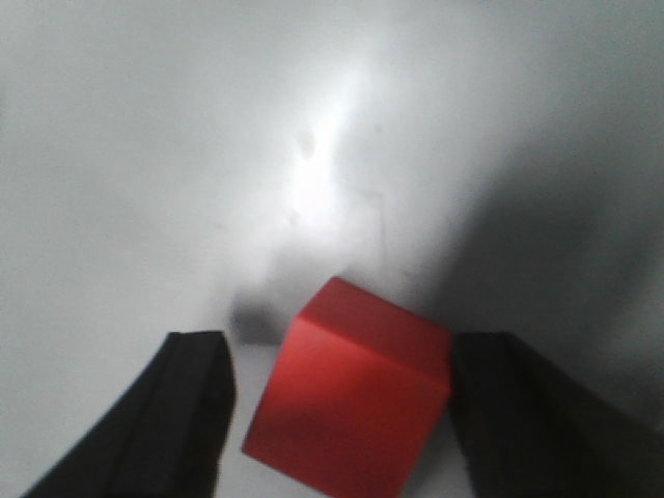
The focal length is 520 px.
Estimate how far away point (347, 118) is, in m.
0.135
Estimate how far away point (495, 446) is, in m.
0.084
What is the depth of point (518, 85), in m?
0.124
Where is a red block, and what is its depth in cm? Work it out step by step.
Location: (356, 394)
Edge pixels: (277, 360), (430, 432)
Size in pixels = sqrt((430 - 277)**2 + (432 - 360)**2) = 169 px
Actual size ~ 3.6 cm
Distance from the camera = focal length * actual size / size in pixels = 520 * 3.6 / 169 = 11.1 cm
